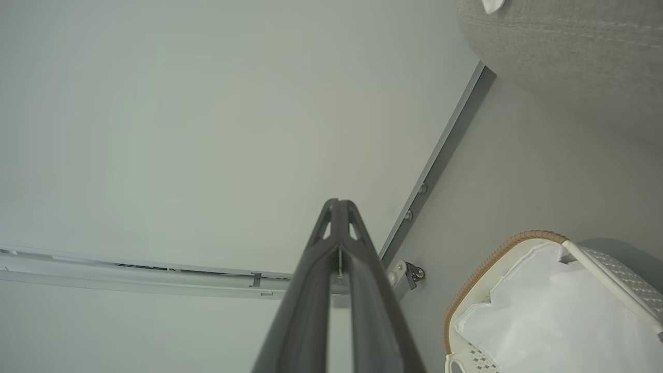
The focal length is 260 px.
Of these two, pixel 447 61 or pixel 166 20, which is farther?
pixel 447 61

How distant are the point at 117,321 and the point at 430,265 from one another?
2.718 ft

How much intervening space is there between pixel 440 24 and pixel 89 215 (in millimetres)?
992

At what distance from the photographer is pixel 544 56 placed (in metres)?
0.197

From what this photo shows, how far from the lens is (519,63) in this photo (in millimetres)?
234

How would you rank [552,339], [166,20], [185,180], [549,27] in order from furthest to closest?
[185,180] > [166,20] > [552,339] > [549,27]

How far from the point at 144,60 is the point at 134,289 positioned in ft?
1.895

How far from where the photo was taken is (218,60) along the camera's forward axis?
1.704 ft

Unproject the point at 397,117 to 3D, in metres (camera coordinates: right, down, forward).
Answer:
(0.166, -0.169, 0.631)

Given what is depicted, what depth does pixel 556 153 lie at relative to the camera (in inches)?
17.82

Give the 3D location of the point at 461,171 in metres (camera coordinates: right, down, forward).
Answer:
(0.354, -0.039, 0.684)

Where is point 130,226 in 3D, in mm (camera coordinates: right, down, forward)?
(-567, 115, 703)

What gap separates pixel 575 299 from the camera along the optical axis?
1.130 feet

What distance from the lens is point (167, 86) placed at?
1.738ft

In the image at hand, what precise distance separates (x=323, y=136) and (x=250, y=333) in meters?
0.551

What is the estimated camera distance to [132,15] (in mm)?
456

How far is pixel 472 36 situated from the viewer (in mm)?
284

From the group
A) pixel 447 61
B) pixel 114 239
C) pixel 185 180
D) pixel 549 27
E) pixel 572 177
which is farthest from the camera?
pixel 114 239

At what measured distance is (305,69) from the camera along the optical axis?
0.549 meters

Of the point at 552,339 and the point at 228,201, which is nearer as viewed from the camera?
the point at 552,339

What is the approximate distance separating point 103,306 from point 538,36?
93.6cm

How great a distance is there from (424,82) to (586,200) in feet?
1.256

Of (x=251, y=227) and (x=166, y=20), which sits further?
(x=251, y=227)
